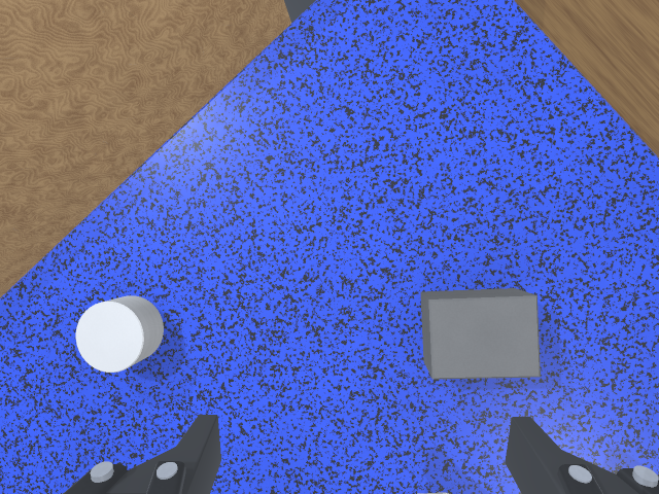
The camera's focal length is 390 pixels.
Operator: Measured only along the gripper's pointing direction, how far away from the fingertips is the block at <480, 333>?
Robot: Around 7.4 cm
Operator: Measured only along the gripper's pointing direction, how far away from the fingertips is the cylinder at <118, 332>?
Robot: Around 9.4 cm
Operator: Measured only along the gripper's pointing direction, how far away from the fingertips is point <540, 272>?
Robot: Around 10.5 cm
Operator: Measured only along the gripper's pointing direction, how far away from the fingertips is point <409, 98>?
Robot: Around 13.4 cm
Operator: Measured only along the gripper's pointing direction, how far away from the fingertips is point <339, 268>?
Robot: Around 11.4 cm
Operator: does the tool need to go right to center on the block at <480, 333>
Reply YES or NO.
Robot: YES
